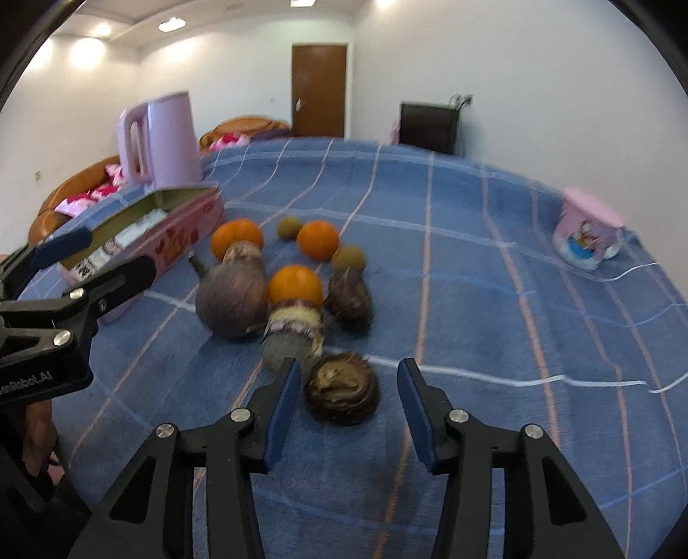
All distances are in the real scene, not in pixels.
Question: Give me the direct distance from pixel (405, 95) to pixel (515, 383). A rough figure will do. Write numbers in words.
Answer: two hundred sixty-two centimetres

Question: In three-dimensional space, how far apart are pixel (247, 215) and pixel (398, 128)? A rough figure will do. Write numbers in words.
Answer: two hundred sixteen centimetres

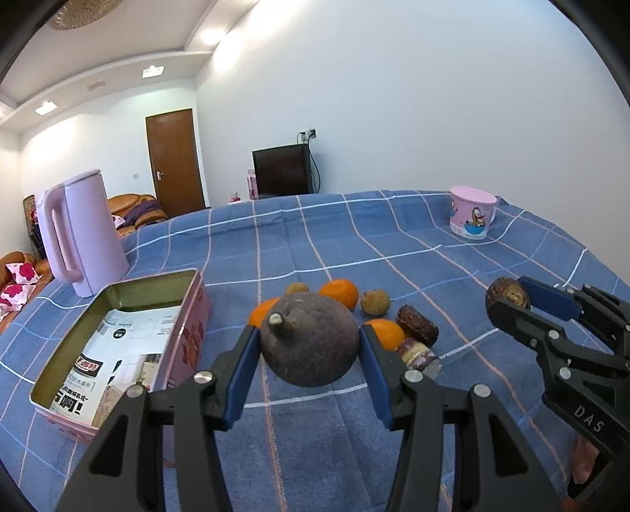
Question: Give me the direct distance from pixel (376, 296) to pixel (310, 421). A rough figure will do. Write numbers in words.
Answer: thirteen centimetres

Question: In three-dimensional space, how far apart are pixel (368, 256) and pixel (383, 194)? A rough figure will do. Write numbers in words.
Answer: twenty centimetres

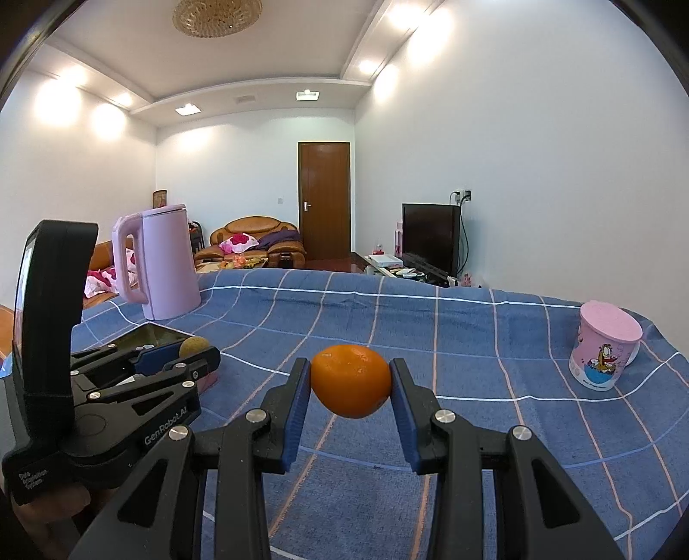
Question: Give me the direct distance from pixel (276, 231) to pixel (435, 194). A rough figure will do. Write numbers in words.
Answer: two hundred fifty-six centimetres

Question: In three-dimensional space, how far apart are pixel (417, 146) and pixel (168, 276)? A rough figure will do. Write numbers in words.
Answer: two hundred twenty-four centimetres

